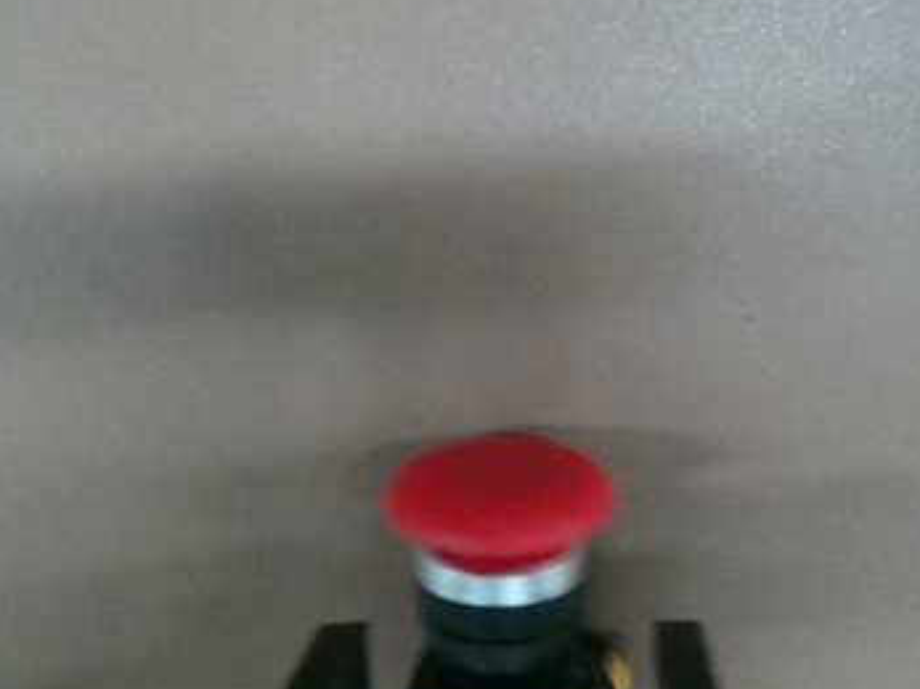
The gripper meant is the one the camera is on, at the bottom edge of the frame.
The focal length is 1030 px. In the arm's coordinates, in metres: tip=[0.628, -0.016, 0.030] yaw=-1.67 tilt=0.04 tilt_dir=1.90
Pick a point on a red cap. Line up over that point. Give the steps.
Red cap: pixel (502, 502)
Spot straight below the gripper: (509, 670)
Error right in the image ≈ -0.001 m
Error up in the image ≈ 0.028 m
Image right, in the arm's axes = (cos(yaw), sin(yaw)) = (cos(-1.67), sin(-1.67)) = (-0.099, -0.995)
Image up, in the arm's axes = (-sin(yaw), cos(yaw)) = (0.995, -0.099)
Move = error right × image right + error up × image up = -0.001 × (-0.099, -0.995) + 0.028 × (0.995, -0.099) = (0.028, -0.002) m
Target = tip + move = (0.628, -0.016) + (0.028, -0.002) = (0.656, -0.018) m
Length of the move = √(0.028² + (-0.002)²) = 0.028 m
Lined up already (within 0.02 m)? 0.028 ≥ 0.02, so no
